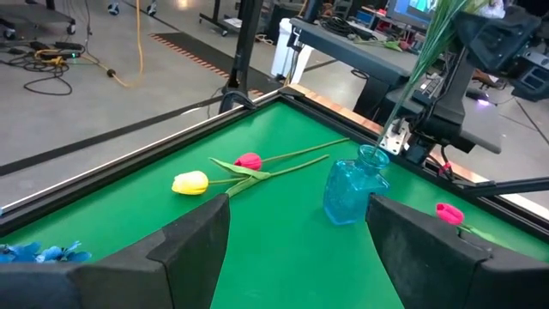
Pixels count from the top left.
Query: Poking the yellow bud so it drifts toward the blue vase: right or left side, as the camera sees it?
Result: Left.
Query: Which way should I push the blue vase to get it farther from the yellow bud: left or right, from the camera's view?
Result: Right.
